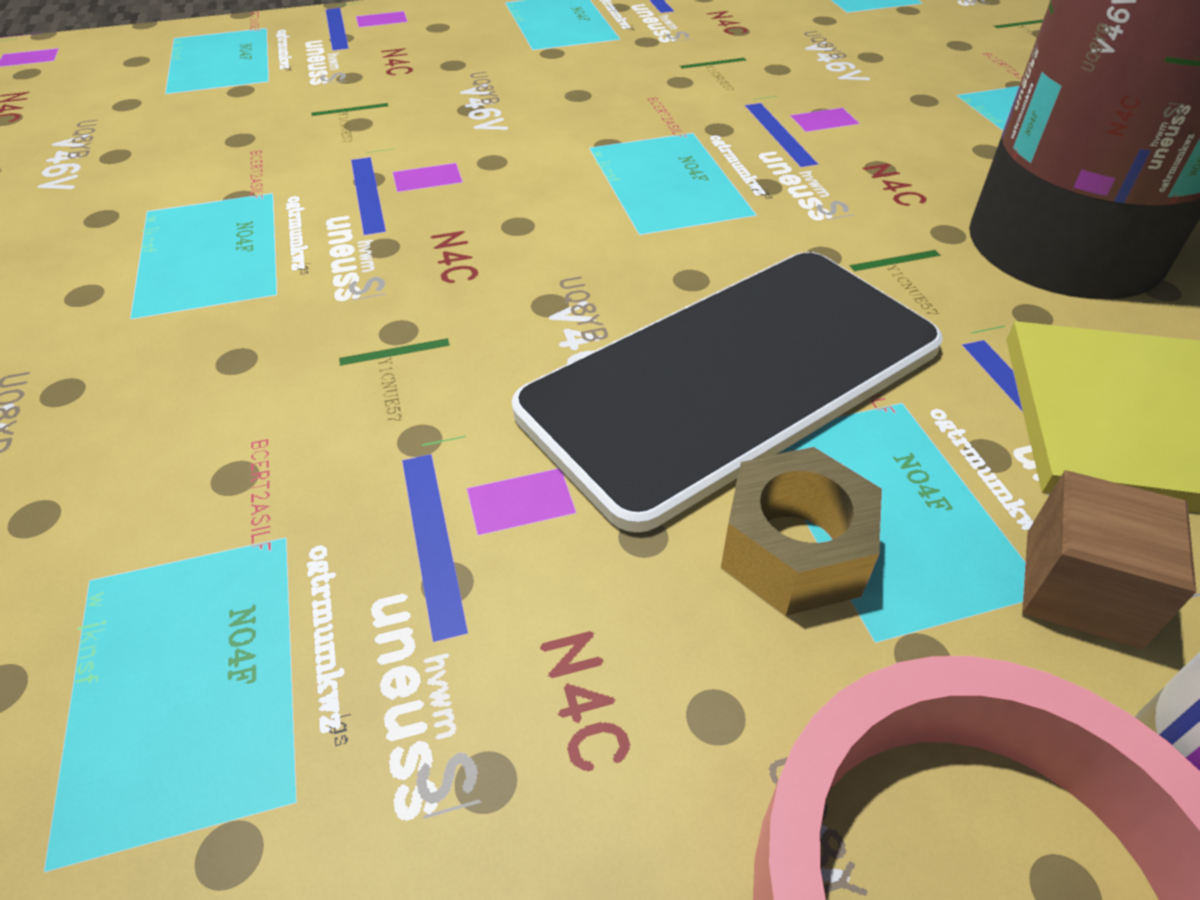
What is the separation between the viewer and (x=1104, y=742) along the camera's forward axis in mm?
174

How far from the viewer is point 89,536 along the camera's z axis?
0.24 m

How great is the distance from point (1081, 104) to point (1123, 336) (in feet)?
0.26

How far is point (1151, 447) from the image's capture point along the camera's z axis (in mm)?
252

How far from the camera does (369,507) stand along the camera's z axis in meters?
0.25

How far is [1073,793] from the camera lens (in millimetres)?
189

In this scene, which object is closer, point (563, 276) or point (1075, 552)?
point (1075, 552)

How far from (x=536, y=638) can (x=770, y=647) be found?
0.06 meters

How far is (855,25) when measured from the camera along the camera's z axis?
1.642ft

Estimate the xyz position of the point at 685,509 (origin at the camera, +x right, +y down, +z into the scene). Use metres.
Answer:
(0.025, 0.018, 0.245)

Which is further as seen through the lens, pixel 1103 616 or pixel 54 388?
pixel 54 388

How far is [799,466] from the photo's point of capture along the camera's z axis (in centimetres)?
23.1

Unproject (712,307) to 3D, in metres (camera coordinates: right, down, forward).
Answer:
(0.041, -0.051, 0.300)

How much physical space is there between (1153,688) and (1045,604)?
31 mm

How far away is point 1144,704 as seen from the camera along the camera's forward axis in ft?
0.67

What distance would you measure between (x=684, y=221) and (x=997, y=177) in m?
0.12

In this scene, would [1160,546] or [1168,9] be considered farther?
[1168,9]

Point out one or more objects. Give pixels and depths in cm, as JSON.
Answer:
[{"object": "nut", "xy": [814, 501], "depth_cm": 23.7}, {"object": "cube", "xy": [1109, 559], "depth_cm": 19.9}]
